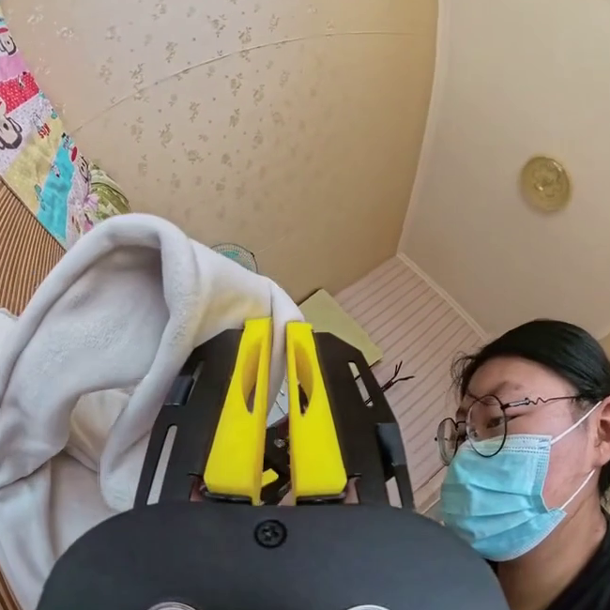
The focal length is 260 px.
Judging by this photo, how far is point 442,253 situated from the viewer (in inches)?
134.30

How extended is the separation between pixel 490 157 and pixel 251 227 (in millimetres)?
2409

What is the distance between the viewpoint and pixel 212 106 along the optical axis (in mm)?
1183

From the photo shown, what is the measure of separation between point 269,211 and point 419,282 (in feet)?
9.499

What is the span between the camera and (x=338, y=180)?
2.233 metres

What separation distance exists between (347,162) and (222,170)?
1149 mm

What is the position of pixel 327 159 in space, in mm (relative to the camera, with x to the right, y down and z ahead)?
(194, -1176, 1974)

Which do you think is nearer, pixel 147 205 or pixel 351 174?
pixel 147 205

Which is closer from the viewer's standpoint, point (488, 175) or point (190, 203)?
point (190, 203)

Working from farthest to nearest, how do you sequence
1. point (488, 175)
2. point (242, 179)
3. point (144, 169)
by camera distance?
point (488, 175) > point (242, 179) > point (144, 169)

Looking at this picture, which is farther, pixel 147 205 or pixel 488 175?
pixel 488 175

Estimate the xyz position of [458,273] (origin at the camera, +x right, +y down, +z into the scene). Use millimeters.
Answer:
(2141, -461, 3373)

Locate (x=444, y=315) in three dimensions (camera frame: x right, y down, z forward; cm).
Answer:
(212.7, 13.6, 375.4)

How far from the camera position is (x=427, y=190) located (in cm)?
298.2

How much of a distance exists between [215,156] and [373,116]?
140.6 cm

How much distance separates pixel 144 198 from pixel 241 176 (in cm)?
64.7

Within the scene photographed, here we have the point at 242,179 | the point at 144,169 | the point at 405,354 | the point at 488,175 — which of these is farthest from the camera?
the point at 405,354

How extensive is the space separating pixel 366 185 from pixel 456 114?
1.237 meters

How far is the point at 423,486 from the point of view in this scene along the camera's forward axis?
8.692ft

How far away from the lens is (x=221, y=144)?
1.391 meters

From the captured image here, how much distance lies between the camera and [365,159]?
222.8 centimetres

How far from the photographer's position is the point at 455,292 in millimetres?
3629

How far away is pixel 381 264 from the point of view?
4095mm
